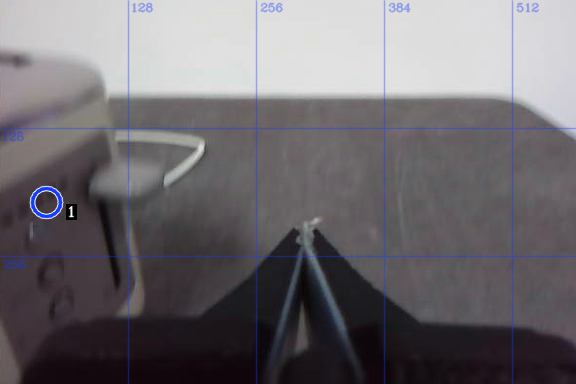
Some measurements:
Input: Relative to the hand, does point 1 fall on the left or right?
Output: Left.
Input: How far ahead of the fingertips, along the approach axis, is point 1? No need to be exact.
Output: About 5 cm.
